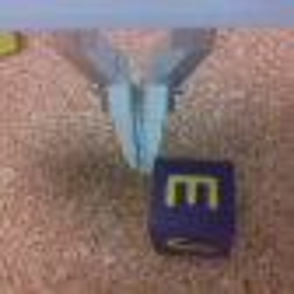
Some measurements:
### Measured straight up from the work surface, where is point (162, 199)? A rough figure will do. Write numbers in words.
Three centimetres

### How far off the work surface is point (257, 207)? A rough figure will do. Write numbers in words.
Zero centimetres

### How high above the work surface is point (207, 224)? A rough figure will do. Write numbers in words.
Three centimetres

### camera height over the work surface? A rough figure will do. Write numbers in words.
Eighteen centimetres

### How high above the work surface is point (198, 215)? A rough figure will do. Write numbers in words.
Three centimetres

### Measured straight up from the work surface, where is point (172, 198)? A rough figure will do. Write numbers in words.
Three centimetres

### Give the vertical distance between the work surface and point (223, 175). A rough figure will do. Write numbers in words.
Three centimetres

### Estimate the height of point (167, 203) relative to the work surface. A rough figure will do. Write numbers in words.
Three centimetres

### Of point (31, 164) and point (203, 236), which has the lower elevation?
Point (31, 164)

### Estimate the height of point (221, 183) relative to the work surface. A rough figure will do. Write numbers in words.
Three centimetres

